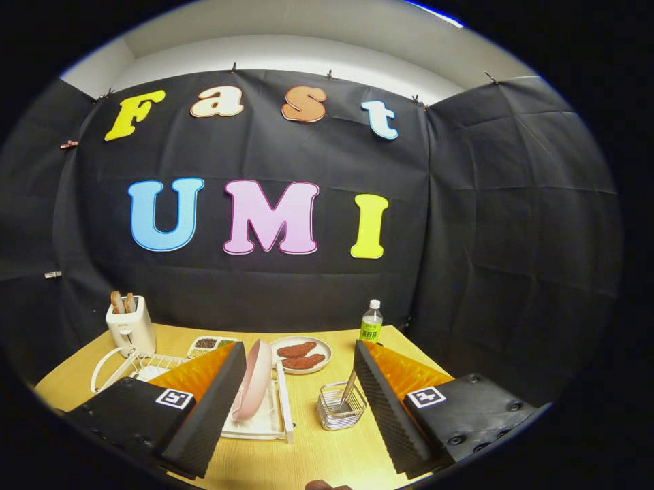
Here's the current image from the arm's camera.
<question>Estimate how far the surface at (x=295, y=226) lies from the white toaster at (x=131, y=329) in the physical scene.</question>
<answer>Approximately 27.6 in.</answer>
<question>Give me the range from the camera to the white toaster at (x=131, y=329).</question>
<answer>Approximately 15.3 in.</answer>
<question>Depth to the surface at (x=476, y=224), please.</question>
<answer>Approximately 32.8 in.</answer>
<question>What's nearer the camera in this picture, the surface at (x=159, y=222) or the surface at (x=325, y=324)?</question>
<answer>The surface at (x=159, y=222).</answer>
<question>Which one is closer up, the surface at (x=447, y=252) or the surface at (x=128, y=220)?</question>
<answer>The surface at (x=128, y=220).</answer>
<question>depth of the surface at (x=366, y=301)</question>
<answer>Approximately 38.0 in.</answer>
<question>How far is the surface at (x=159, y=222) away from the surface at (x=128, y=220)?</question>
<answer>Approximately 6.2 in.</answer>
